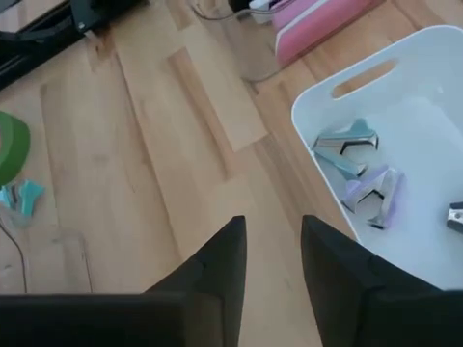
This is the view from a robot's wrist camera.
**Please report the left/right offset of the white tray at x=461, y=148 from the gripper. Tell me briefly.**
0.176 metres right, more or less.

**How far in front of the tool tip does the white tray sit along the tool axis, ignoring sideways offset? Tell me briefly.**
0.164 metres forward.

